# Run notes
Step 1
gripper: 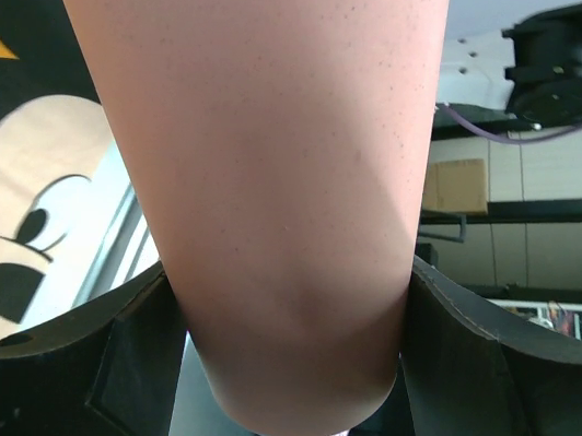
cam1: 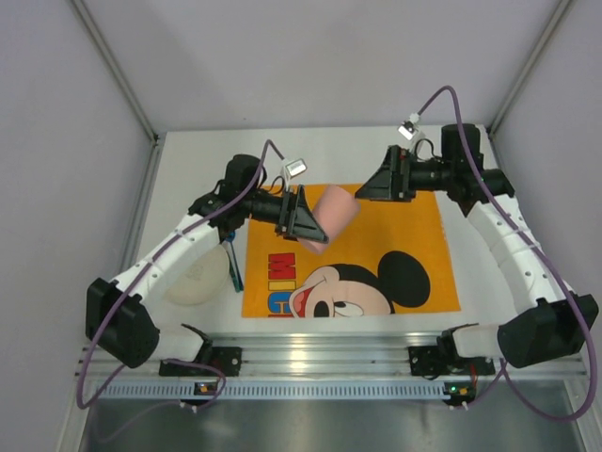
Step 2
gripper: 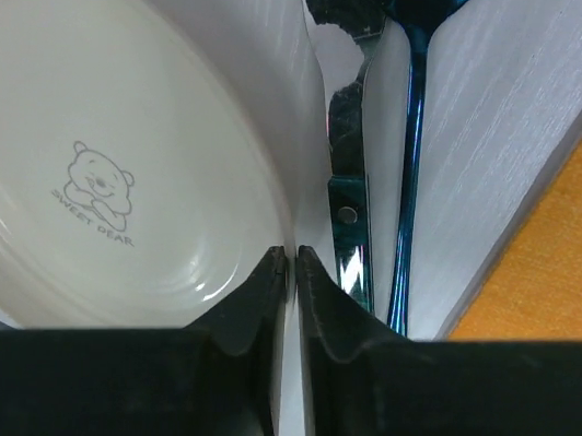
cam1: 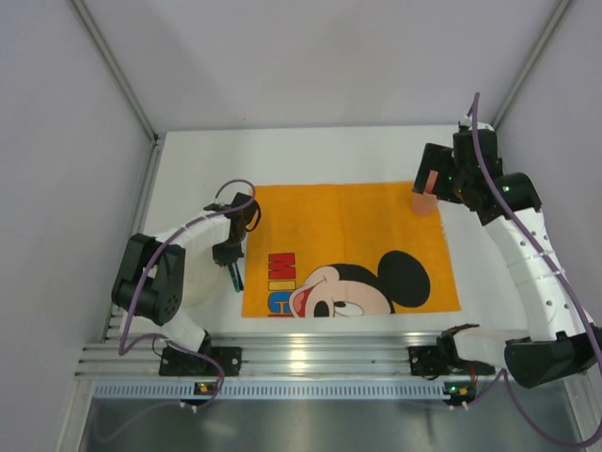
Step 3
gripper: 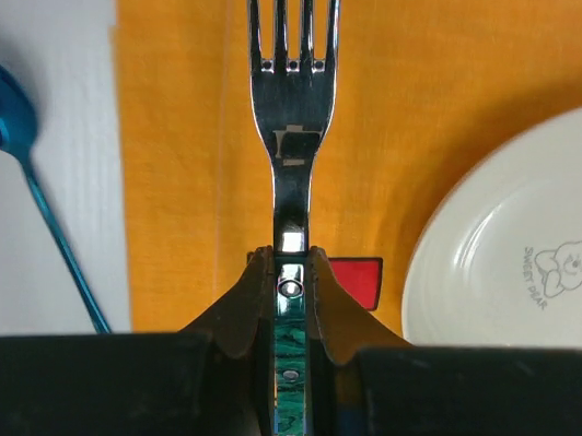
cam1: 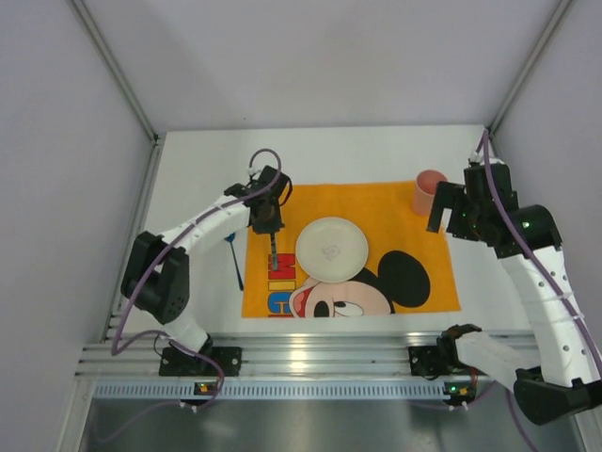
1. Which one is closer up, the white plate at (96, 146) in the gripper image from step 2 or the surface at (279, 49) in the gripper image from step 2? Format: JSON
{"result": "surface at (279, 49) in the gripper image from step 2"}
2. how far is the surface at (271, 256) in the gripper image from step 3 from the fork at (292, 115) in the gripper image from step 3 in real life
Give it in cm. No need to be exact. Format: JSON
{"result_cm": 4}
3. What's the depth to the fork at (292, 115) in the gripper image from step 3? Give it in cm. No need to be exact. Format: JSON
{"result_cm": 12}
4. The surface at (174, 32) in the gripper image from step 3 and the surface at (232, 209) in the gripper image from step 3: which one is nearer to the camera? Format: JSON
{"result": "surface at (174, 32) in the gripper image from step 3"}
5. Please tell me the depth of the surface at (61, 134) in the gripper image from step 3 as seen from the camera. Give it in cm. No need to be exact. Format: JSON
{"result_cm": 20}
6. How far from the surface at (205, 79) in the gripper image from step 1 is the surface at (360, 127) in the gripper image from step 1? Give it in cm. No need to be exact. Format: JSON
{"result_cm": 3}
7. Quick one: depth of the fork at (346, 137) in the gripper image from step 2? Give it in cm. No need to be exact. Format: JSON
{"result_cm": 13}
